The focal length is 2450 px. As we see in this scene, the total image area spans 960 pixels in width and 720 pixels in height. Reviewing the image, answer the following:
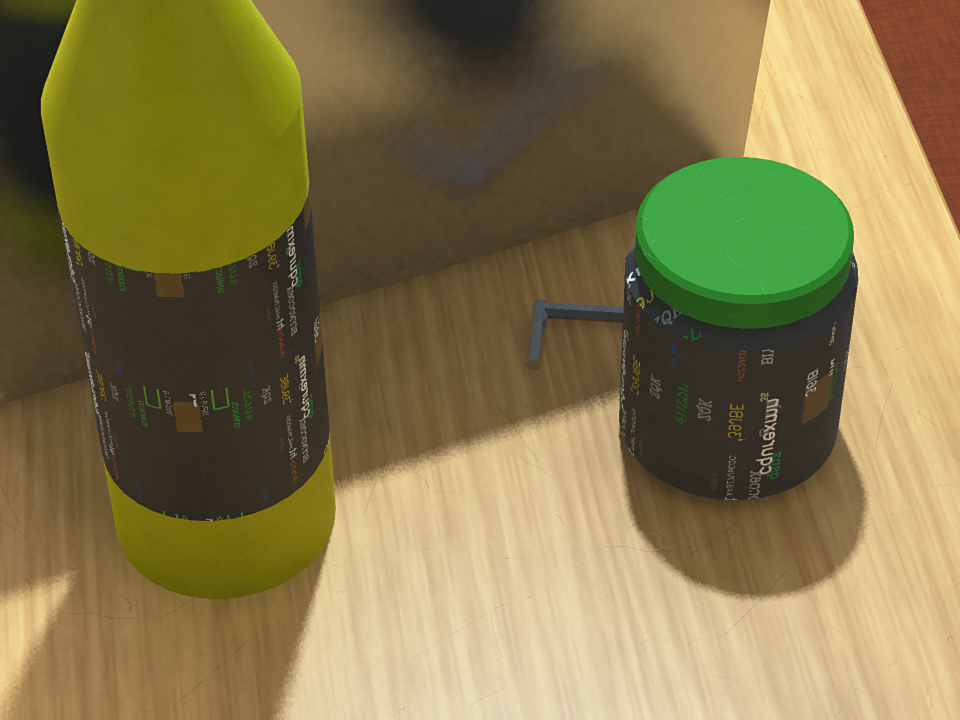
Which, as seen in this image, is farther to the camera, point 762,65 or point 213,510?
point 762,65

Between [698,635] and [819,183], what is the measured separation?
0.15 metres

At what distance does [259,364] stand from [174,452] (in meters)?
0.04

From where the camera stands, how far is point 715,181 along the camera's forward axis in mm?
819

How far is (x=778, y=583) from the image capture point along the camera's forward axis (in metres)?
0.82

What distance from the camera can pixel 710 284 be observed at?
78.4 cm

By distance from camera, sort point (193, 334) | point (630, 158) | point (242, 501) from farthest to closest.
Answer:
point (630, 158) > point (242, 501) > point (193, 334)

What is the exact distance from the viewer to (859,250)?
93.9 centimetres

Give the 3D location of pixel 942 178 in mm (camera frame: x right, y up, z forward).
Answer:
(373, 147, 1982)

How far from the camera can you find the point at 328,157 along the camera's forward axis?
2.812ft

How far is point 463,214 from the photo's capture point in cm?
91.2

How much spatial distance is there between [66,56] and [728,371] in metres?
0.24

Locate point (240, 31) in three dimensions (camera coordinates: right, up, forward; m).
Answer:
(-0.067, 0.092, 0.689)

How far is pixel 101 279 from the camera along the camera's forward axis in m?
0.73

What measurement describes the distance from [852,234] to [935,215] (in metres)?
0.16

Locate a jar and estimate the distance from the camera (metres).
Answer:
(736, 327), 0.788 metres

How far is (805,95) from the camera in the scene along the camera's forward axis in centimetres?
100.5

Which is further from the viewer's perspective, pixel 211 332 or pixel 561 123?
pixel 561 123
